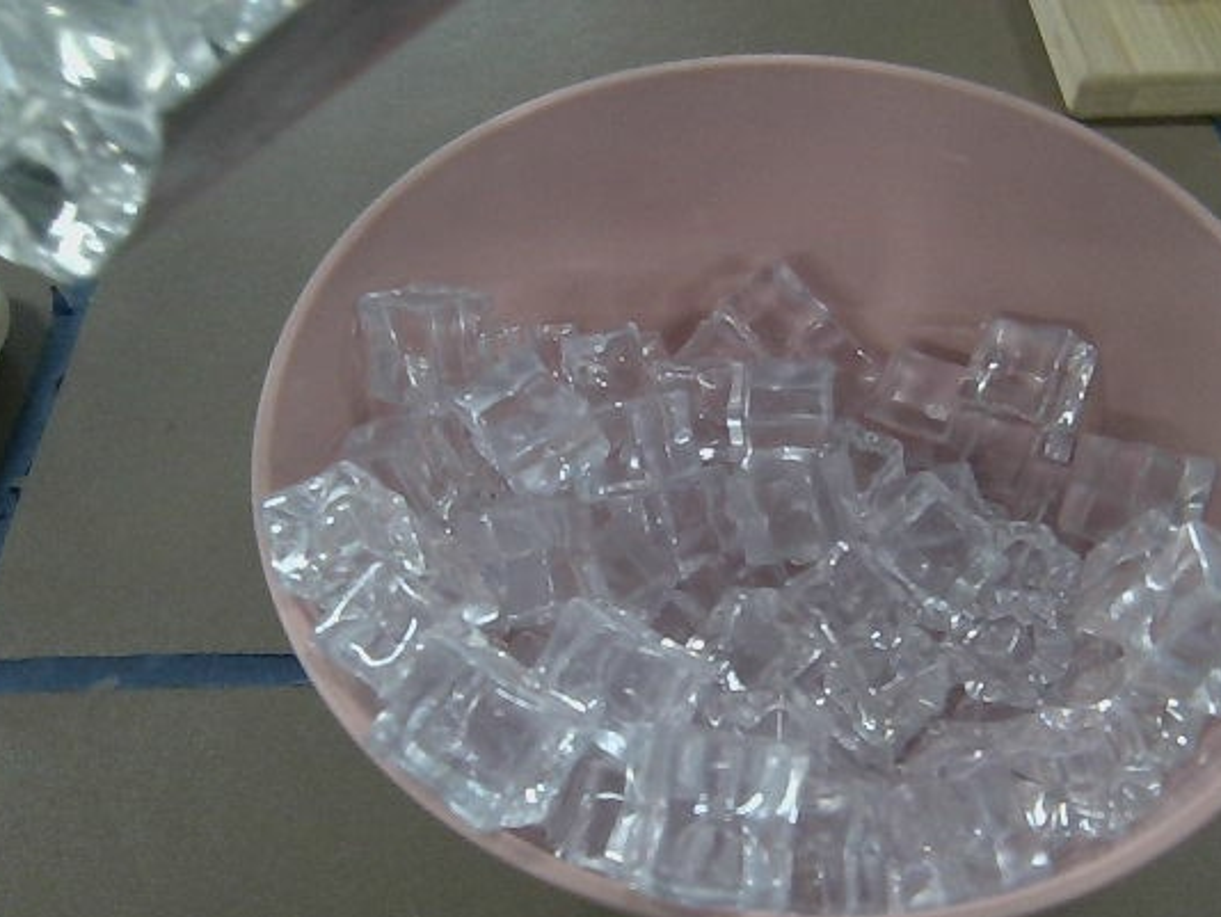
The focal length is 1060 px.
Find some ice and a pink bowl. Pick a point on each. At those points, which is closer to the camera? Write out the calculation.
Ice: pixel (421, 325), depth ≈ 23.3 cm
Pink bowl: pixel (924, 195), depth ≈ 25.8 cm
Compare the depths: 23.3 < 25.8
Answer: ice
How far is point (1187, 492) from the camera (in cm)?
22.7
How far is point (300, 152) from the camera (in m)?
0.38
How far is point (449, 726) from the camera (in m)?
0.17
